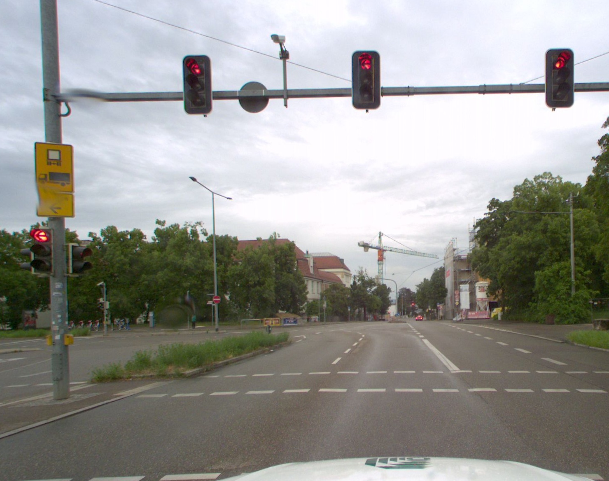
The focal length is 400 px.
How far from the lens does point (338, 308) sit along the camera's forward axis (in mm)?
78418

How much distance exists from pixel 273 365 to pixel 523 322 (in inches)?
1158

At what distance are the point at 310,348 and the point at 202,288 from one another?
42.9m

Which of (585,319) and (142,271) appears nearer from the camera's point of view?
(585,319)

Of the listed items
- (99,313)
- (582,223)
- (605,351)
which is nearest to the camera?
(605,351)

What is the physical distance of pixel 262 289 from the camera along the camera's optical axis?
52.6m

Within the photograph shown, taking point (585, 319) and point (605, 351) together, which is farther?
point (585, 319)

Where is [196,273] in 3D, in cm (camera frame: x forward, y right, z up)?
(5353, -1277, -436)

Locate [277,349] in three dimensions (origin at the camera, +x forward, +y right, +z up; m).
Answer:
(17.12, -1.09, -4.55)

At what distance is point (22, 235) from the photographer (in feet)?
220

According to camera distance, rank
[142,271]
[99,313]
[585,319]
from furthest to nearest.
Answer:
[142,271]
[99,313]
[585,319]

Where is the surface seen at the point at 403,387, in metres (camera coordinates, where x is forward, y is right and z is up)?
(7.07, 1.84, -2.73)

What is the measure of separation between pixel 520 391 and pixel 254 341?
11326 millimetres

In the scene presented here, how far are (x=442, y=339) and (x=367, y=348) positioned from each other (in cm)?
564

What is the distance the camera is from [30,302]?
63410 mm

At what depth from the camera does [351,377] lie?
852cm

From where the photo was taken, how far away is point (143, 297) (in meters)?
62.7

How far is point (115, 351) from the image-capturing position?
2119 centimetres

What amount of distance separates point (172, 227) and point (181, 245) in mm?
9325

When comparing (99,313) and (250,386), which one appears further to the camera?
(99,313)

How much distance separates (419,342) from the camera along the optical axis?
1689 cm

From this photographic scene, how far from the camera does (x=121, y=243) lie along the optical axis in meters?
57.3

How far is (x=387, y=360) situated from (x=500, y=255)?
1219 inches
